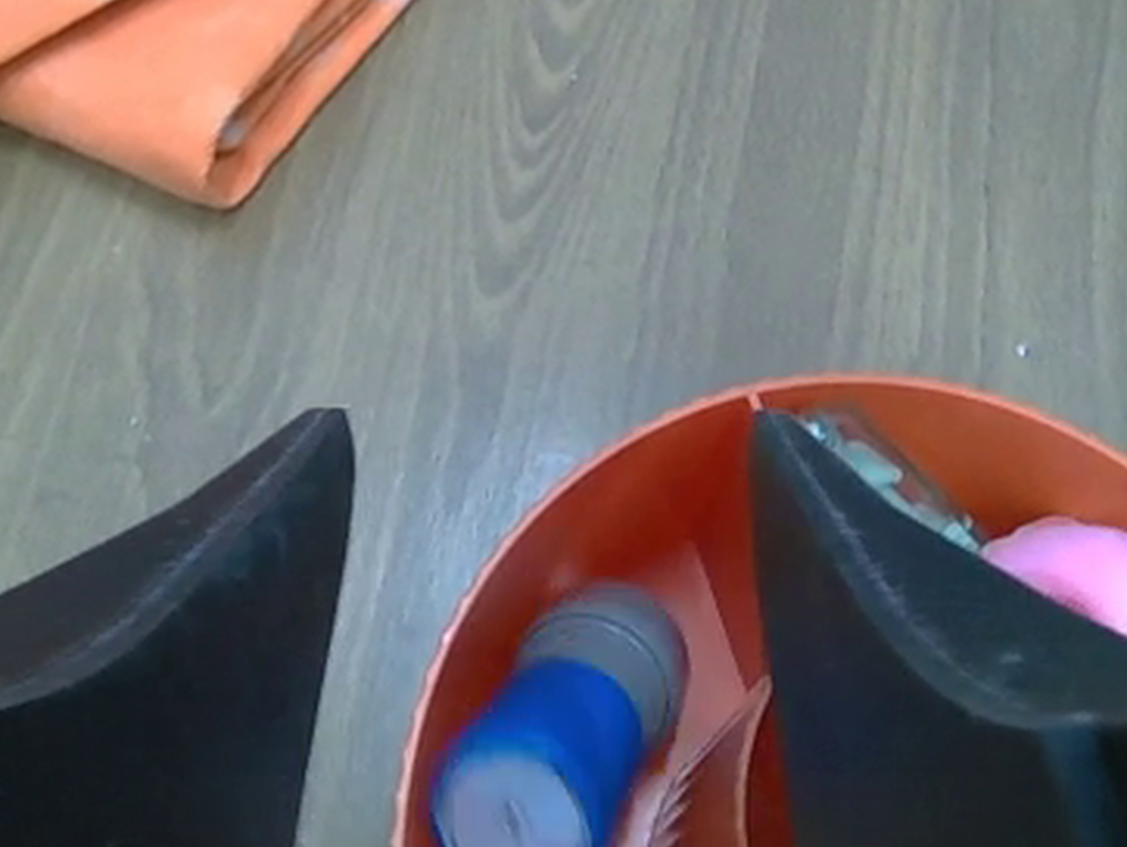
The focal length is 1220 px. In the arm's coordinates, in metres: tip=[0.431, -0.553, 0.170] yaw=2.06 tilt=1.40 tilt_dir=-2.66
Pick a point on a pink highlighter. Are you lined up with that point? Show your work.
Pink highlighter: at (1094, 571)
Where the gripper would land, going straight down: (547, 589)
Gap right in the image ≈ 0.085 m
Gap up in the image ≈ -0.002 m
Image right, in the arm's axes = (cos(yaw), sin(yaw)) = (cos(2.06), sin(2.06)) = (-0.470, 0.883)
Image up, in the arm's axes = (-sin(yaw), cos(yaw)) = (-0.883, -0.470)
Move = gap right · image right + gap up · image up = 0.085 · (-0.470, 0.883) + (-0.002) · (-0.883, -0.470) = (-0.038, 0.076) m
New position = tip + move = (0.431, -0.553) + (-0.038, 0.076) = (0.393, -0.477) m
Length of the move = √((-0.038)² + 0.076²) = 0.085 m
Lined up (within 0.02 m)? 0.085 ≥ 0.02, so no
